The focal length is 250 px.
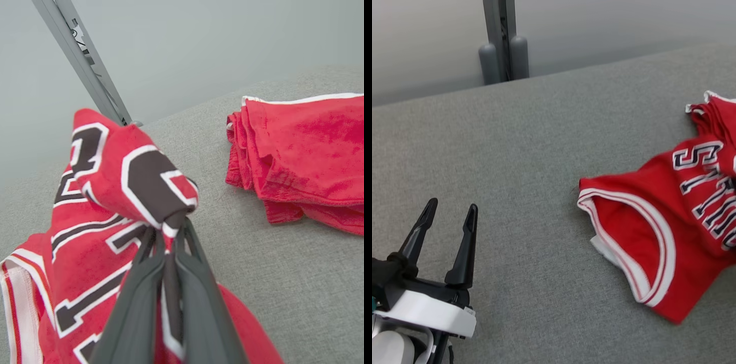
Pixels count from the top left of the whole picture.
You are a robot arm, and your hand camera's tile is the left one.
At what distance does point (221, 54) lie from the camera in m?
0.59

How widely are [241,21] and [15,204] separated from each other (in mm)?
570

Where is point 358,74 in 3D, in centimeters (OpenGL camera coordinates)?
(22.4, 13.7, -32.3)

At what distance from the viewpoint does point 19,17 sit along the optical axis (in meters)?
0.46

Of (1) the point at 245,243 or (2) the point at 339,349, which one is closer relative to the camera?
(2) the point at 339,349

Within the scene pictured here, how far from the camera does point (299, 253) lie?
19.3 centimetres

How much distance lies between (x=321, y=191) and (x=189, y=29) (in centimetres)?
50.6

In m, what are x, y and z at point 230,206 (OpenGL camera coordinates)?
(0.045, -0.023, -0.237)

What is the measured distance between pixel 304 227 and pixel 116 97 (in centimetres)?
56.0

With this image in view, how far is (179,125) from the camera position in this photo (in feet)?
1.21

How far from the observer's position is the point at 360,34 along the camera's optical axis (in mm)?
564

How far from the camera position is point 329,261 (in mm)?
183

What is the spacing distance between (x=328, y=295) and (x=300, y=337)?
34 mm

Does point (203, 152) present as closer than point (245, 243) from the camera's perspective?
No

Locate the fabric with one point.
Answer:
(132, 171)

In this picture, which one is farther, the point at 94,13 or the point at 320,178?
the point at 94,13

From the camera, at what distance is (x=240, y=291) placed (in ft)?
0.61

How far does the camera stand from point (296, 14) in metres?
0.54
